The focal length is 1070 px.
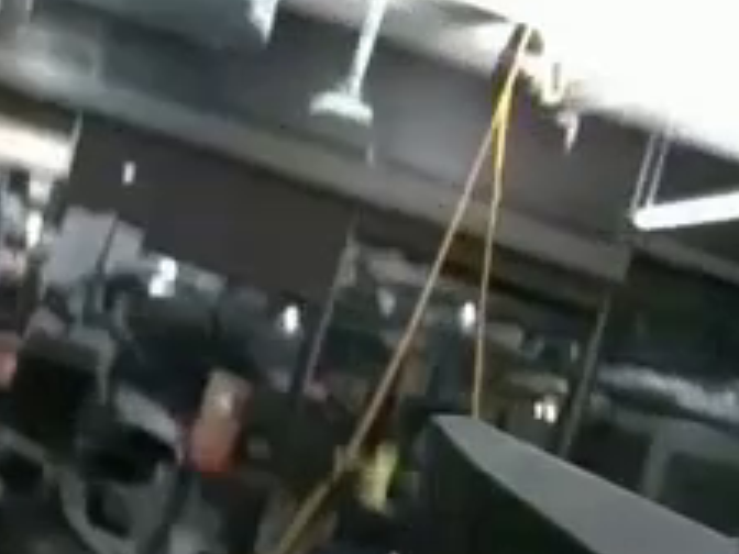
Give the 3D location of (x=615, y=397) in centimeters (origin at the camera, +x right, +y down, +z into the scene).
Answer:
(105.1, 53.8, 517.1)

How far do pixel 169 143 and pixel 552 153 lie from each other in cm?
171.1

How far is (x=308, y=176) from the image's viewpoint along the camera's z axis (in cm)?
474.3

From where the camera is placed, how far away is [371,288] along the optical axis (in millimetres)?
4811

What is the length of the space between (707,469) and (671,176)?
1.319 metres

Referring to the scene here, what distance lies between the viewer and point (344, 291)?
4.780 metres

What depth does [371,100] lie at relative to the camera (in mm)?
4862

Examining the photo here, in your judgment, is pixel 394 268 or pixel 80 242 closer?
pixel 80 242

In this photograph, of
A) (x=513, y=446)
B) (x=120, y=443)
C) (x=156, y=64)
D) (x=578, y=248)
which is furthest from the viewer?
(x=578, y=248)

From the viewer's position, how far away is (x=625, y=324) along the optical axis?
5.184 metres

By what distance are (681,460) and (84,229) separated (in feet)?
9.349

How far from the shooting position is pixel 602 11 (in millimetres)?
4166

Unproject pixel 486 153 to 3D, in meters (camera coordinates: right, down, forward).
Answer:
(0.482, -0.544, 4.996)

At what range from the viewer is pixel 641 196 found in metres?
5.206

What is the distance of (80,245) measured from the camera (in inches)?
174.31

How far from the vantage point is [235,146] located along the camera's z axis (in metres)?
4.655

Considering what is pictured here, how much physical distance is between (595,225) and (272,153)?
148.8 centimetres

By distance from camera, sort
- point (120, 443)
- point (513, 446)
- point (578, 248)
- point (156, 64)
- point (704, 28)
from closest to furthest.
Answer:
point (513, 446), point (120, 443), point (704, 28), point (156, 64), point (578, 248)

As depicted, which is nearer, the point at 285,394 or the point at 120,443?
the point at 120,443

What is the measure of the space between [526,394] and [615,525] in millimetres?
5006

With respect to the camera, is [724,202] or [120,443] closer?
[120,443]

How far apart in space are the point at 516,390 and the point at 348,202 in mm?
1117

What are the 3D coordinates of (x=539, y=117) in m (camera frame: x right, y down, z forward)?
(0.715, -0.709, 5.085)
